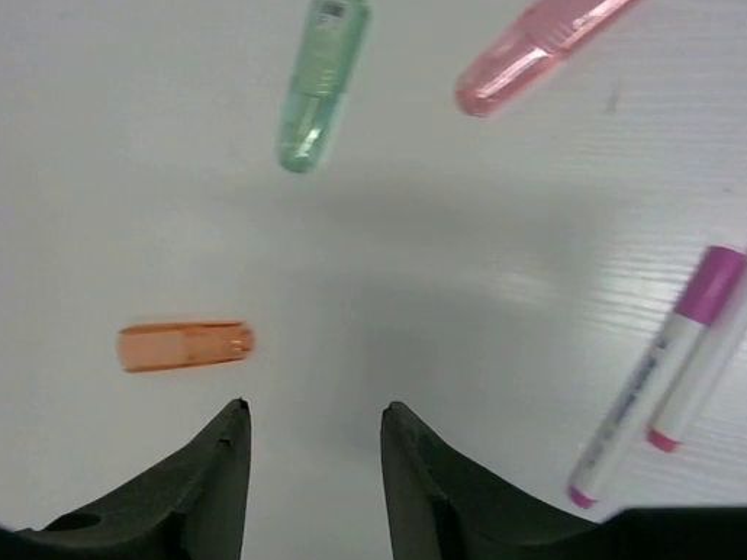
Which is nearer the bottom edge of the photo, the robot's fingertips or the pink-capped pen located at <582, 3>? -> The robot's fingertips are nearer the bottom of the photo than the pink-capped pen located at <582, 3>.
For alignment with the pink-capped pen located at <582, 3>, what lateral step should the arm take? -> 10.7 centimeters to the right to line up with the pink-capped pen located at <582, 3>.
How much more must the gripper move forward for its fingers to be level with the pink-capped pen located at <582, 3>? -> Roughly 16.6 centimeters.
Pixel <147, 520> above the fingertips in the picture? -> No.
